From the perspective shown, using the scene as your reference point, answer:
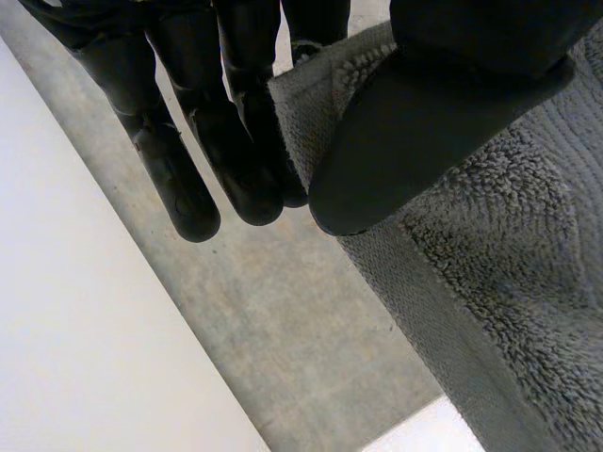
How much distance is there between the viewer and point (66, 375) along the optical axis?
1.353 feet

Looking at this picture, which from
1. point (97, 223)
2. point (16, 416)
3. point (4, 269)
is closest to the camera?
point (16, 416)

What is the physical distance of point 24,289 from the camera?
1.417 feet

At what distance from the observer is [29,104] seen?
2.279 feet

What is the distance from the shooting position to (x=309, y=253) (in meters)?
0.715

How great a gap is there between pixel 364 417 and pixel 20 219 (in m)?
0.655

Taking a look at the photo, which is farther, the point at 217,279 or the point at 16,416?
the point at 217,279

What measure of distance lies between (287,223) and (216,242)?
5.75 inches

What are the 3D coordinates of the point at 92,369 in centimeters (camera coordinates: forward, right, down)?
(44.7, -25.5, 17.2)

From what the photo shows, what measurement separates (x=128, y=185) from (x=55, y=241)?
23.9cm

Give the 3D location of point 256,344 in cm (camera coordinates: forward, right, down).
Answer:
(71.9, -8.9, 22.4)

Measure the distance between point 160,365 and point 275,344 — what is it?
225 mm

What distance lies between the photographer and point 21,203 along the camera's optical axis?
1.688ft

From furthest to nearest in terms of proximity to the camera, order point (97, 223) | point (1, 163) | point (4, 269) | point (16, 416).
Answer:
point (97, 223), point (1, 163), point (4, 269), point (16, 416)

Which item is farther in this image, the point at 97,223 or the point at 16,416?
the point at 97,223

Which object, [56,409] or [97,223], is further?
[97,223]

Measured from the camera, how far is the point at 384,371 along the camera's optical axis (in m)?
0.700

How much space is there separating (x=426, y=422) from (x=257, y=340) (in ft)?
1.103

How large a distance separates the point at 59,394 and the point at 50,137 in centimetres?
50.4

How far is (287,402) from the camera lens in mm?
712

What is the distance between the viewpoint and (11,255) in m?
0.446

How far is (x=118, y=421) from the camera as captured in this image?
433 mm

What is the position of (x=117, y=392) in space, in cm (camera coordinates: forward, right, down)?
(45.8, -23.1, 20.4)
